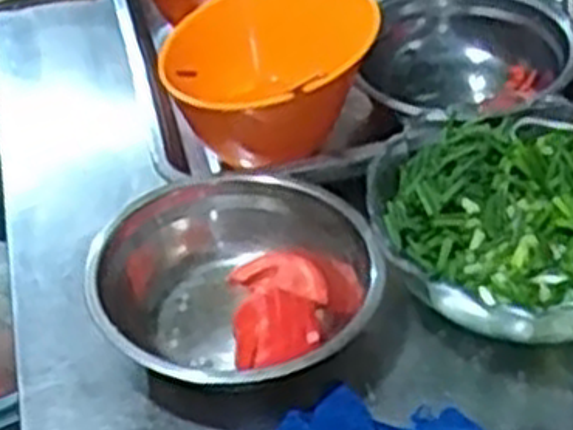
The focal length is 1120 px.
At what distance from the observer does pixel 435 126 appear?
2.415ft

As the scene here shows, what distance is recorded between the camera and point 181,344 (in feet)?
2.22

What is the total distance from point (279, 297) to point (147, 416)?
0.11 m

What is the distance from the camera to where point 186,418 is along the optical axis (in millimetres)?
652

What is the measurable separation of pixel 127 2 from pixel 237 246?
31.8 centimetres

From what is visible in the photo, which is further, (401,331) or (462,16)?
(462,16)

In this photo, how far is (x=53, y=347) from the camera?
69.5cm

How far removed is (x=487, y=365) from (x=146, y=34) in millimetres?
432

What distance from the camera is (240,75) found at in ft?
2.66

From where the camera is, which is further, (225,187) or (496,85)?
(496,85)

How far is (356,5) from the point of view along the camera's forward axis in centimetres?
75.9

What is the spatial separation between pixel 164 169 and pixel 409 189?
161 millimetres

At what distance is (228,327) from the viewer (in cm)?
69.7

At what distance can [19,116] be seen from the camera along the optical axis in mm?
893

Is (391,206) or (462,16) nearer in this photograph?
(391,206)

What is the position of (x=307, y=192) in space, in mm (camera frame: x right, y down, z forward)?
(13, -14, 714)

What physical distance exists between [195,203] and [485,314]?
0.20 meters

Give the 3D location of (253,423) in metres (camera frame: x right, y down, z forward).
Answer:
(-0.019, 0.121, 0.649)

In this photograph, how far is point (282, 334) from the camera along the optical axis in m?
0.66

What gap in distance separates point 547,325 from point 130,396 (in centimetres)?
24.4

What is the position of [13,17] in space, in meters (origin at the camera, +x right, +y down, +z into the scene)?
(-0.233, -0.168, 0.961)
